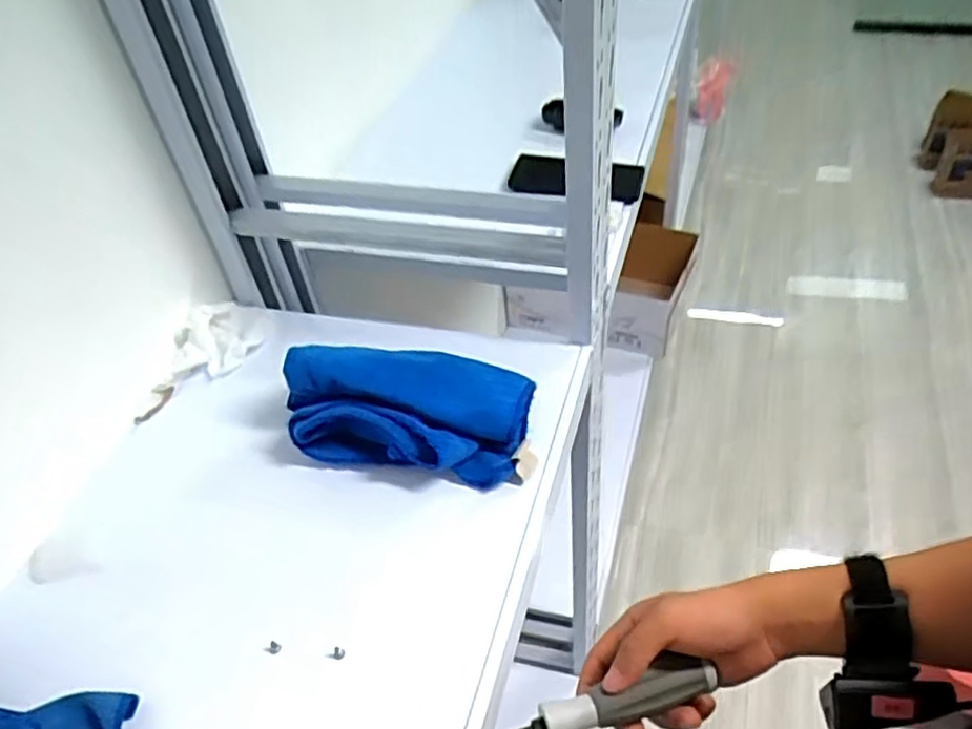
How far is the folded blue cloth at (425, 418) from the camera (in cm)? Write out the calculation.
Edge pixels: (283, 377), (528, 420)
True size ≈ 21.6 cm
Apparent size = √((528 - 283)² + (420 - 377)²) = 249 px
Focal length ≈ 720 px
Distance from the camera = focal length × true size / apparent size = 720 × 21.6 / 249 = 62.5 cm
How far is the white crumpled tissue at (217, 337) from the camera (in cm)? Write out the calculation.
Edge pixels: (173, 338), (265, 338)
True size ≈ 9.2 cm
Apparent size = 265 - 173 = 92 px
Distance from the camera = focal length × true size / apparent size = 720 × 9.2 / 92 = 72.0 cm
